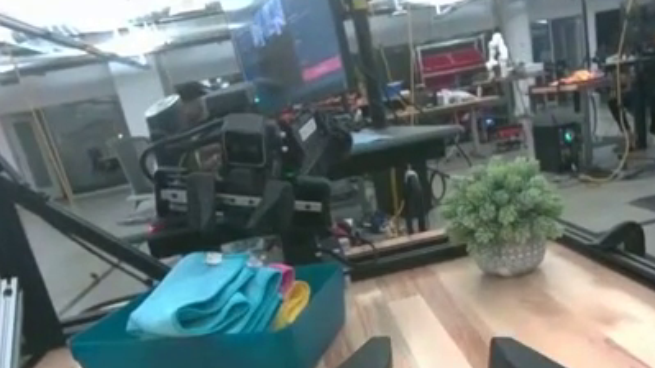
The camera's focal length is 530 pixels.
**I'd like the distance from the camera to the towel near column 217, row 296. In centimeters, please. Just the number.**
50.7

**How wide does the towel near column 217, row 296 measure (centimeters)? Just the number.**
12.1

